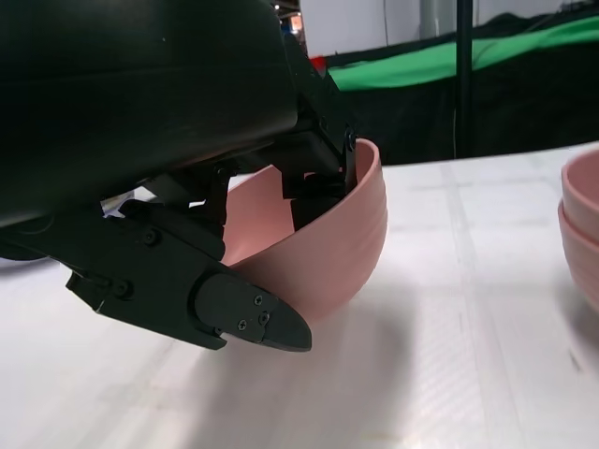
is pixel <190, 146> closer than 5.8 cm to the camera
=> Nope.
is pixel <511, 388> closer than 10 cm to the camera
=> Nope.
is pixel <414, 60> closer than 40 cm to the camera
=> Nope.
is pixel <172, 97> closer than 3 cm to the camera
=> Nope.
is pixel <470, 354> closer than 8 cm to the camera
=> Nope.
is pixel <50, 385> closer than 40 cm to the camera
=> Yep.
